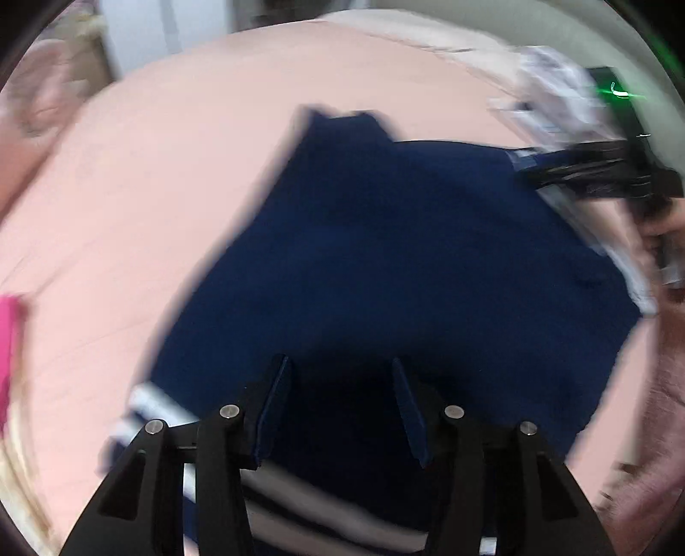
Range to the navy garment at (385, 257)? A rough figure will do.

14 centimetres

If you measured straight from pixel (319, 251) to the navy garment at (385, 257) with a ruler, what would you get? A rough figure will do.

4 centimetres

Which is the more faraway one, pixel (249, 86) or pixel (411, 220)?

pixel (249, 86)

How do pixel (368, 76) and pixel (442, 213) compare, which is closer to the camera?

pixel (442, 213)

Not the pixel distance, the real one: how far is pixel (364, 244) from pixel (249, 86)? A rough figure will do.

30 centimetres

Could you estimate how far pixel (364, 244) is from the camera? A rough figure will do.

15 centimetres

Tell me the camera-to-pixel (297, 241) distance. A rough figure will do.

15 centimetres

